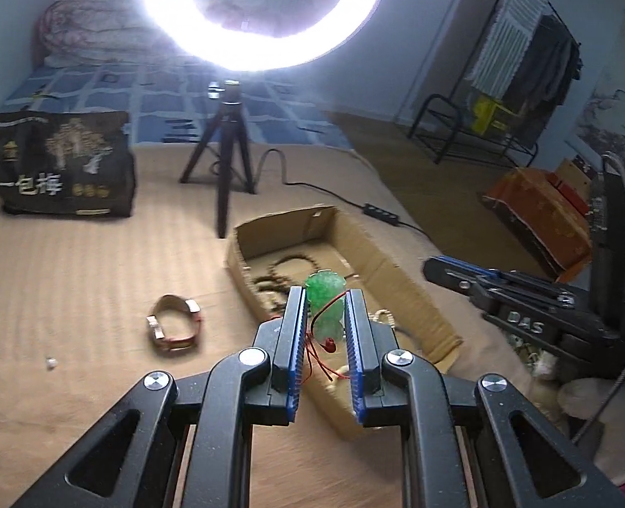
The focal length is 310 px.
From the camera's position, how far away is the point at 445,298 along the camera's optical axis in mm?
466

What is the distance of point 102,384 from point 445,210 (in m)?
1.48

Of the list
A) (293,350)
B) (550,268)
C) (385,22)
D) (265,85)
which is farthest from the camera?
(385,22)

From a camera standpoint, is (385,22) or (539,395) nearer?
(539,395)

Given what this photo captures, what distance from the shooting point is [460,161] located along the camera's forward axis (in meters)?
2.00

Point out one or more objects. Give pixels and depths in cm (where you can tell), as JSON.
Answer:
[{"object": "black bag", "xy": [61, 162], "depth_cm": 28.9}, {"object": "tripod", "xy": [225, 162], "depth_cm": 37.9}, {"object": "cardboard box", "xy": [375, 260], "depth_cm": 40.4}, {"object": "red-strapped watch", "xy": [174, 325], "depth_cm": 30.5}, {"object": "tiny white bead", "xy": [51, 362]}, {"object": "green pendant", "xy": [325, 293], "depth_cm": 13.5}]

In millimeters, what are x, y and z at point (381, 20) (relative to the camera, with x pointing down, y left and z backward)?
(-1385, -411, -1450)

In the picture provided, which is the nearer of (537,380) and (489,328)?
(537,380)

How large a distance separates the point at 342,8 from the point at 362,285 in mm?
354

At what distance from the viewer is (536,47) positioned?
1395mm

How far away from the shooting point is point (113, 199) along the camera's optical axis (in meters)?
0.34

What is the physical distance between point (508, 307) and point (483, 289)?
0.02 m

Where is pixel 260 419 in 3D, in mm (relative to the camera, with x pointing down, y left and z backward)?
(43, 14, -72)

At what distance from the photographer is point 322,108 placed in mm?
1829

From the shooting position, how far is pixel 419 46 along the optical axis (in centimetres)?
166.3

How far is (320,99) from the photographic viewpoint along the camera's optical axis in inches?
69.75

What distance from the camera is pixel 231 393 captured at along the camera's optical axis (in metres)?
0.07

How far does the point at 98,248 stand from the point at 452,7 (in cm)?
234.8
